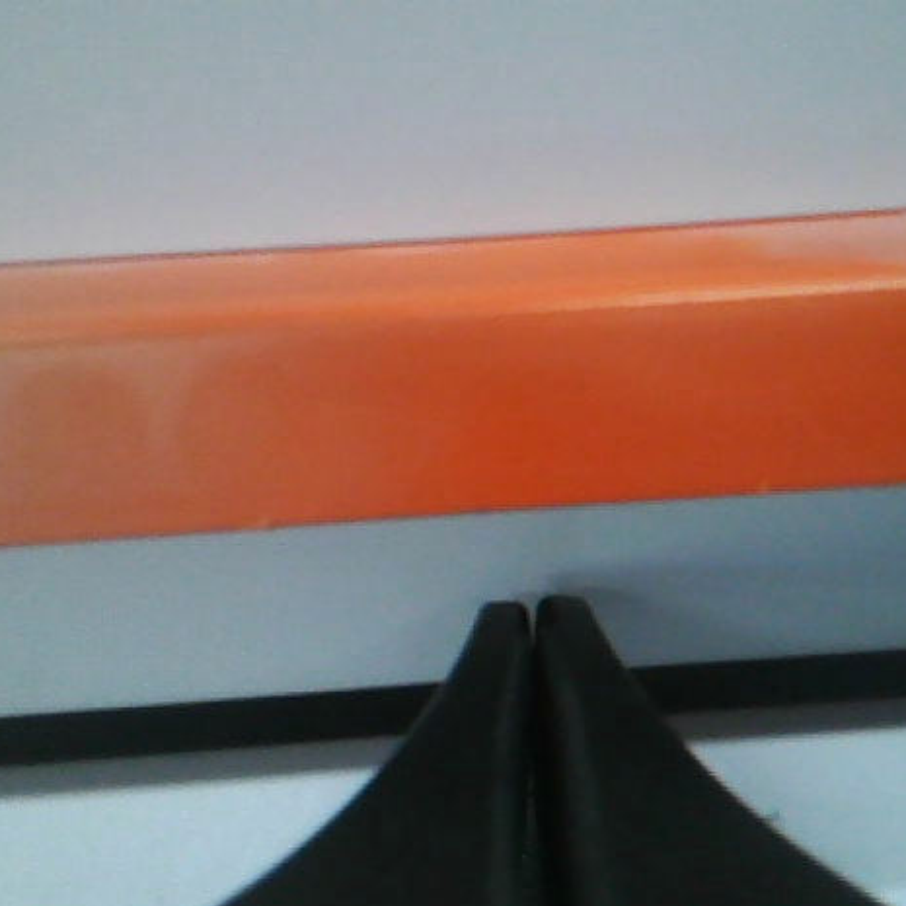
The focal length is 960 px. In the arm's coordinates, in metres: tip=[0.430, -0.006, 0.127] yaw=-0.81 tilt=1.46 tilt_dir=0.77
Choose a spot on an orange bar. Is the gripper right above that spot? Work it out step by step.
Orange bar: at (554, 373)
Where the gripper would land: (530, 663)
Error right in the image ≈ 0.004 m
Error up in the image ≈ -0.003 m
Image right, in the arm's axes = (cos(yaw), sin(yaw)) = (cos(-0.81), sin(-0.81)) = (0.689, -0.724)
Image up, in the arm's axes = (-sin(yaw), cos(yaw)) = (0.724, 0.689)
Move = error right · image right + error up · image up = 0.004 · (0.689, -0.724) + (-0.003) · (0.724, 0.689) = (0.001, -0.005) m
New position = tip + move = (0.430, -0.006) + (0.001, -0.005) = (0.431, -0.011) m
Distance to move = √(0.001² + (-0.005)²) = 0.005 m
Lined up (within 0.02 m)? 0.005 < 0.02, so yes
